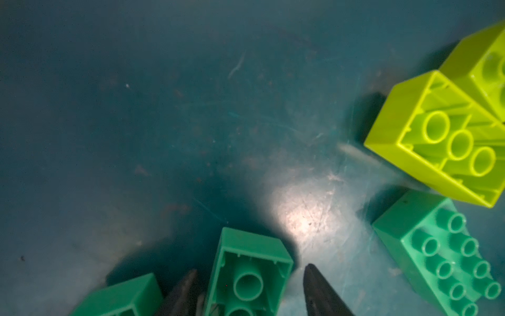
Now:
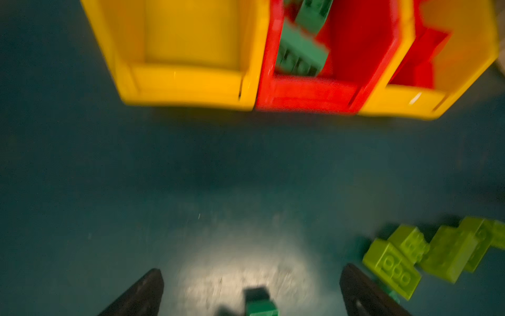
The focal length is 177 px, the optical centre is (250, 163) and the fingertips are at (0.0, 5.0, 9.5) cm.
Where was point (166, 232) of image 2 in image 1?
out of view
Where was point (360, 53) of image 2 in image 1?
out of view
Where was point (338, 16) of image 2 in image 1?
out of view
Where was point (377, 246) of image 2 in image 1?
[404, 92]
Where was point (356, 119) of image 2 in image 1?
out of view
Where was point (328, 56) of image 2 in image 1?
out of view
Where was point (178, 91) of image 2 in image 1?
out of view
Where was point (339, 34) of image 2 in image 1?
out of view
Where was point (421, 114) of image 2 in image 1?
out of view
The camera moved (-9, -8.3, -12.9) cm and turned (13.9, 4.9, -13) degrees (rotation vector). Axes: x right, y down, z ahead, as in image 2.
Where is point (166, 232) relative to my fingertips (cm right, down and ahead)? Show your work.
In image 1: out of view, so can't triangulate
Depth by eye ≈ 18.4 cm
Right of the camera ≈ -8.8 cm
Down from the camera ≈ 6.8 cm
From the fingertips = (right, down, depth) − fingertips = (-8.8, 6.8, 18.4) − (0.0, 5.0, 9.5) = (-8.8, 1.8, 8.9) cm
Between the fingers? no
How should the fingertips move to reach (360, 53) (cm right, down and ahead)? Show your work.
In image 1: out of view, so can't triangulate
Depth by eye ≈ 18.2 cm
Right of the camera ≈ 11.3 cm
Down from the camera ≈ -10.6 cm
From the fingertips = (right, down, depth) − fingertips = (11.3, -10.6, 18.2) − (0.0, 5.0, 9.5) = (11.3, -15.6, 8.7) cm
Between the fingers? no
